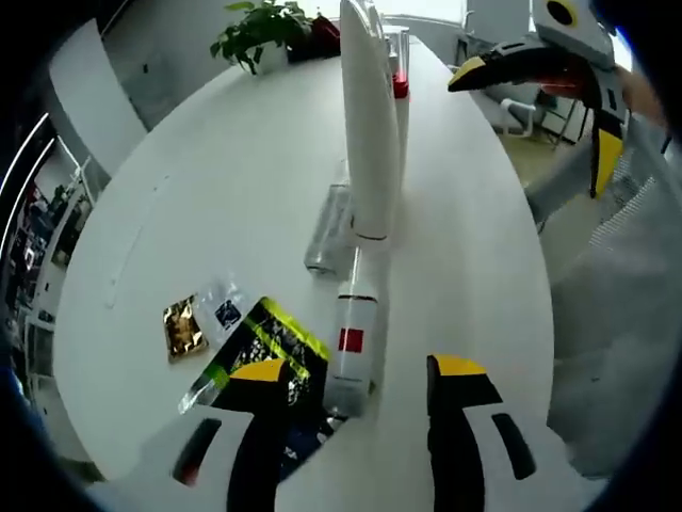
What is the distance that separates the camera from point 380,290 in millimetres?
183

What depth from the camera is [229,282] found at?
0.202m

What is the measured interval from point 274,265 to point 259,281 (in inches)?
0.82

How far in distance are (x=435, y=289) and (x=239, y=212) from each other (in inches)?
8.88

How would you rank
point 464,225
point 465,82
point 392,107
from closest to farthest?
point 392,107 < point 465,82 < point 464,225

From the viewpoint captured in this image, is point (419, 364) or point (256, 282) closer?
point (419, 364)

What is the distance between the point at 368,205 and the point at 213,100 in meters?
0.787

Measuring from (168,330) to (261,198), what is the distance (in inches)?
7.42

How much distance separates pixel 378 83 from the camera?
6.4 centimetres

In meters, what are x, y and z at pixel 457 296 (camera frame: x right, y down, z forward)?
(0.095, 0.034, 0.172)

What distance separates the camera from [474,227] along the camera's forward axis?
0.655ft

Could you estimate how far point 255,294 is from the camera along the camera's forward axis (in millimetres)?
193

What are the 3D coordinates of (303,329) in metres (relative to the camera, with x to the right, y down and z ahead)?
(-0.034, 0.059, 0.174)

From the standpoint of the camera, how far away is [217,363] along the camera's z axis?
0.162m

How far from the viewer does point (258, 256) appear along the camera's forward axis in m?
0.211

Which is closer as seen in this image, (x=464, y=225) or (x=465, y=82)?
(x=465, y=82)

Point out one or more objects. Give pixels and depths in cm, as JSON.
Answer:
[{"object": "fallen bottle", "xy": [352, 346], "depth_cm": 13.6}, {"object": "upright tube", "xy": [369, 117], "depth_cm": 7.7}, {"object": "worktop", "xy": [213, 181], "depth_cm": 28.3}]

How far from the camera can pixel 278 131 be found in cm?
32.0
